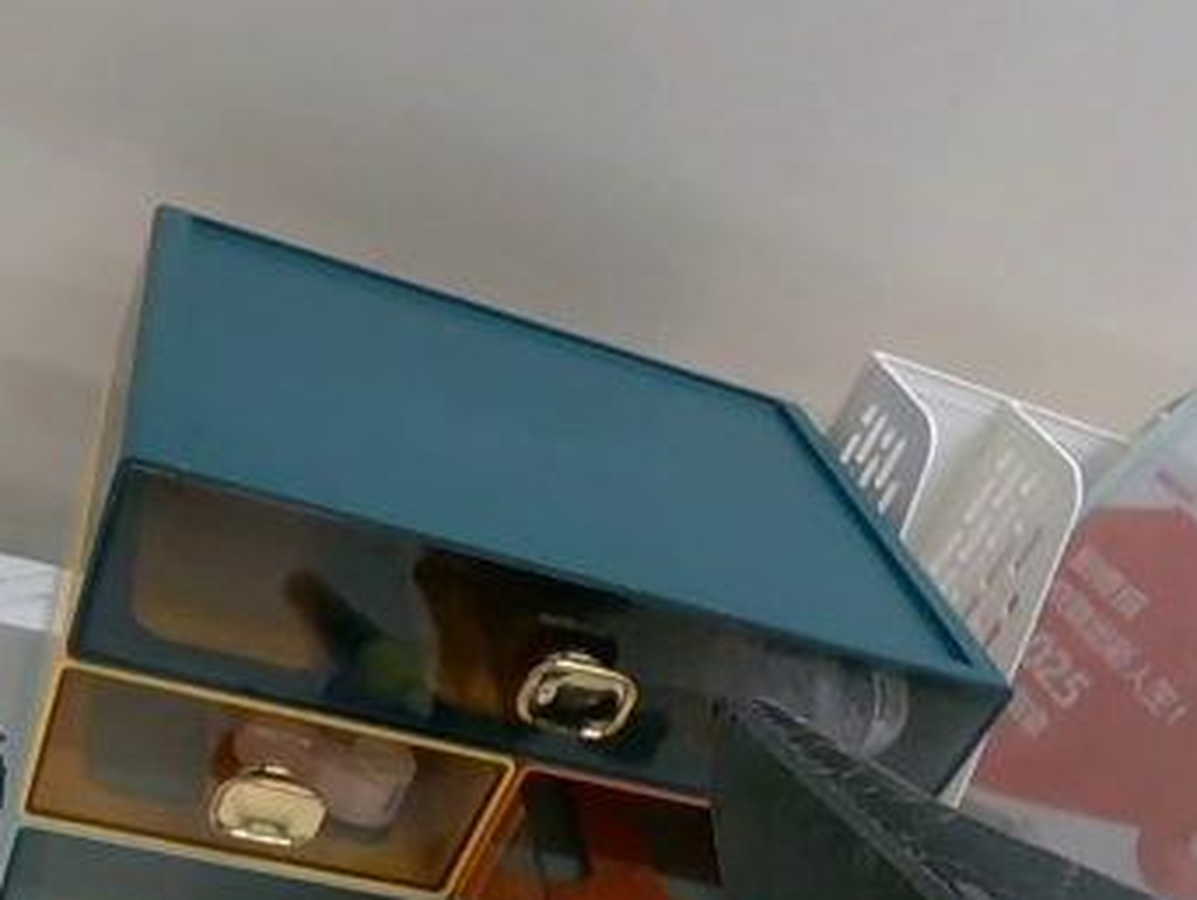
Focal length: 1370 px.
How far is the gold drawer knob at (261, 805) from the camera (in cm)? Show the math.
Real size ≈ 3.8 cm
Edge pixels: (211, 805), (323, 805)
Size in pixels = 323 − 211 = 112 px
Distance = focal length × real size / size in pixels = 1370 × 3.8 / 112 = 46.5 cm
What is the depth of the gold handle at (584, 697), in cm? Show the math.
Real size ≈ 3.8 cm
Edge pixels: (527, 678), (630, 712)
Size in pixels = √((630 − 527)² + (712 − 678)²) = 108 px
Distance = focal length × real size / size in pixels = 1370 × 3.8 / 108 = 48.2 cm
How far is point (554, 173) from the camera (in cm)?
69.2
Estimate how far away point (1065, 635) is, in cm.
68.0
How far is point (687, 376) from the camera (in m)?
0.656
